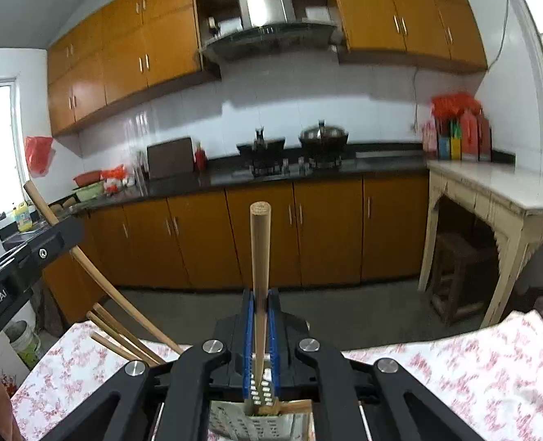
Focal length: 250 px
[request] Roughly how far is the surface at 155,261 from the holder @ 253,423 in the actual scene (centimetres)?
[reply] approx. 162.3 centimetres
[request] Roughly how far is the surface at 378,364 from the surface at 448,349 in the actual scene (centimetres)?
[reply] approx. 45.7 centimetres
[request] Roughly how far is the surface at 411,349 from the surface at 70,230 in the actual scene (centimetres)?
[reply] approx. 51.7 centimetres
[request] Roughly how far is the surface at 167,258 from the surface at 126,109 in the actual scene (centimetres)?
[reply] approx. 138.8 centimetres
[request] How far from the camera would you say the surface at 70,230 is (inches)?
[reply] approx. 4.7 inches
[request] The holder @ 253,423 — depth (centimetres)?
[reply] approx. 22.9 centimetres
